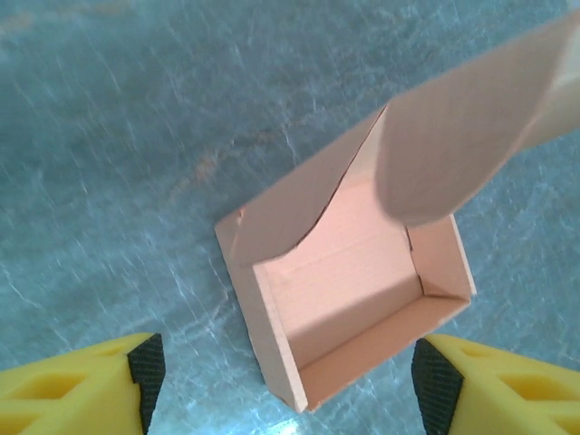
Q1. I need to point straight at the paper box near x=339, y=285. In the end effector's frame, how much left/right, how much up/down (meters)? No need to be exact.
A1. right by 0.03, down by 0.07

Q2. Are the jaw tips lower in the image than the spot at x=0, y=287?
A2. yes

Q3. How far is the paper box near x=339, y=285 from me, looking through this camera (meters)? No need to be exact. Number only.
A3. 0.24

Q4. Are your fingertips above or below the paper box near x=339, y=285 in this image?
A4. below

